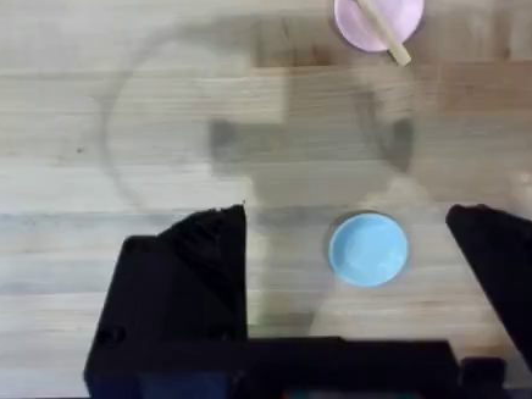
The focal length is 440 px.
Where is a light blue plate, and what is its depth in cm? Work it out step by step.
Position in the image: (367, 245)
Edge pixels: (328, 250), (406, 250)
Size in the image = 406 − 328 = 78 px
Real size ≈ 7.9 cm
Distance = focal length × real size / size in the image = 440 × 7.9 / 78 = 44.6 cm
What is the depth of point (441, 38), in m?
0.412
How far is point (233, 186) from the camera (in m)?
0.448
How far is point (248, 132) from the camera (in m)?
0.435
